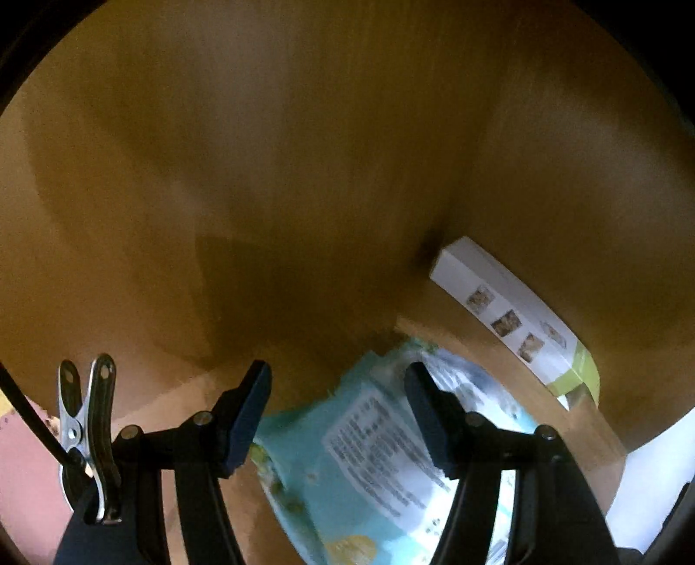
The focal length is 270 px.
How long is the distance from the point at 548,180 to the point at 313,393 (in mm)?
271

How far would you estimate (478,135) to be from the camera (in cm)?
17.8

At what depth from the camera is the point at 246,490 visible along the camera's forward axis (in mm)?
109

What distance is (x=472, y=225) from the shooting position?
258 millimetres

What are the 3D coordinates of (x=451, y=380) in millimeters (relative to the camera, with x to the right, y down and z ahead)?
(64, 47, 135)

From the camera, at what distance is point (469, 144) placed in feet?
0.581

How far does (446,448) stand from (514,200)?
0.246 meters

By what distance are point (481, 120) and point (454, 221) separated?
122mm

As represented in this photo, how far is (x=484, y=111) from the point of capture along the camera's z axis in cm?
15.3

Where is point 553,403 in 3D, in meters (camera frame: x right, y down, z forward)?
(0.209, 0.103, 0.177)

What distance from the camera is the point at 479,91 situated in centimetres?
13.0

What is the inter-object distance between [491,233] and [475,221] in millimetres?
22

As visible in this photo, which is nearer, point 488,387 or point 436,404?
point 436,404

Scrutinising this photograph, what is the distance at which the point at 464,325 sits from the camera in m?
0.223

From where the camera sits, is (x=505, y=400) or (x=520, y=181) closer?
(x=505, y=400)

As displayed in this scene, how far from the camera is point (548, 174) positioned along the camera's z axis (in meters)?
0.169

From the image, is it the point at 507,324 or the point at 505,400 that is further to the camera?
the point at 507,324
